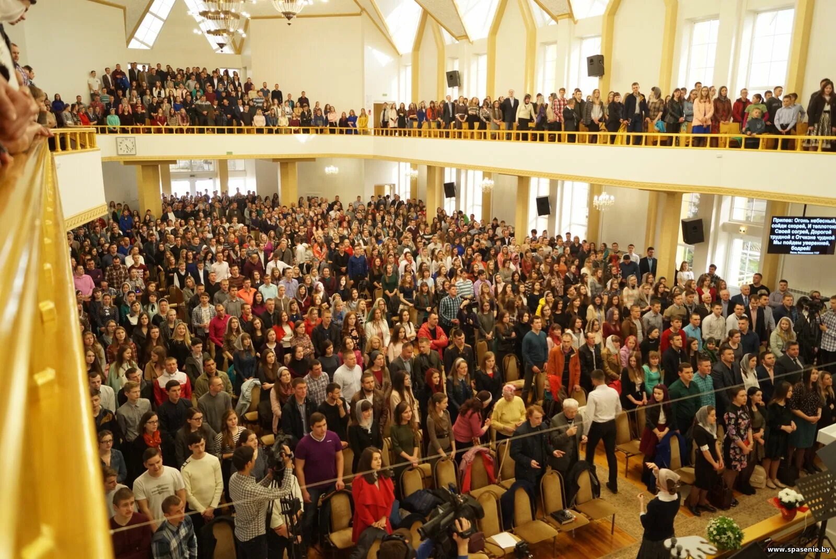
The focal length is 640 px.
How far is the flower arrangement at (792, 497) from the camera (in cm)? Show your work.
Edge pixels: (778, 498), (804, 498)
True size ~ 25.6 cm
Apparent size = 804 - 778 = 26 px
Distance = focal length * true size / apparent size = 640 * 25.6 / 26 = 630.2 cm
